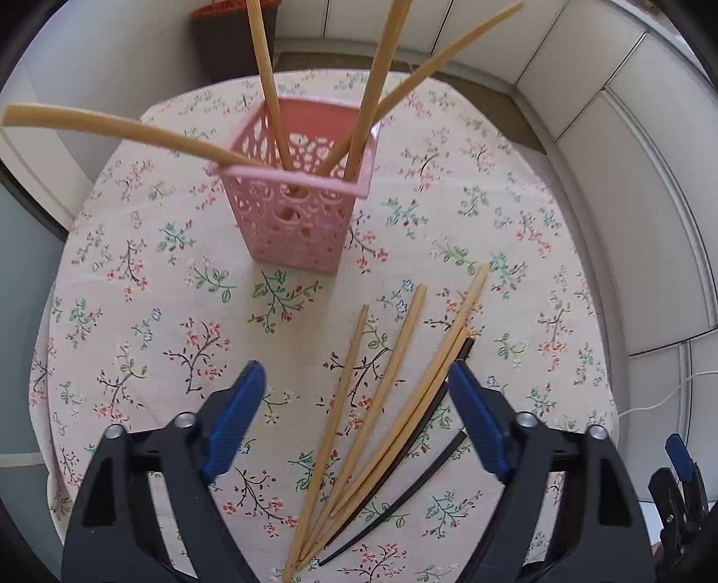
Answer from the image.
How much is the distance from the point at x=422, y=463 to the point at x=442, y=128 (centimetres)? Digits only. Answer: 35.2
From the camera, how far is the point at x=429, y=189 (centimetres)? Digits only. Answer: 25.1
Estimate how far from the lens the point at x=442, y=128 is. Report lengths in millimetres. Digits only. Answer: 285
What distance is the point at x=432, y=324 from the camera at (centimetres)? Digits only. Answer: 20.8
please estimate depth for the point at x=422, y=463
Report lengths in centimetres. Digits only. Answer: 17.4
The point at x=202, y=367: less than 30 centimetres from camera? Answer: yes
